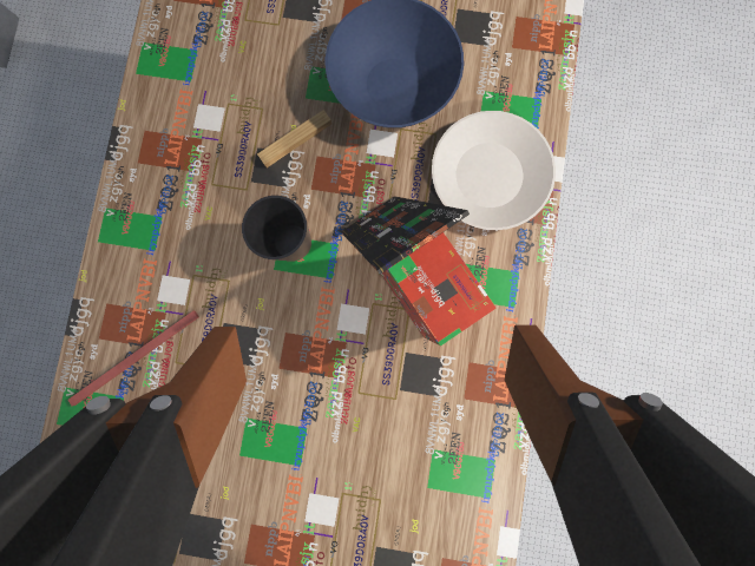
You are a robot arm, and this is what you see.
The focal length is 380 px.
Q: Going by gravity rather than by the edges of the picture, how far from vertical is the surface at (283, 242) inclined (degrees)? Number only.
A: 90
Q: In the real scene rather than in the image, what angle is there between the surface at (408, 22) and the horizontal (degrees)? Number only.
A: 55
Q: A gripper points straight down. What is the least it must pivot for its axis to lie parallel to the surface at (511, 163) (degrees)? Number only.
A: 90
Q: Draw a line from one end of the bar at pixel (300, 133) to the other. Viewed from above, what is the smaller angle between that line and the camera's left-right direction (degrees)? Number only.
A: 35
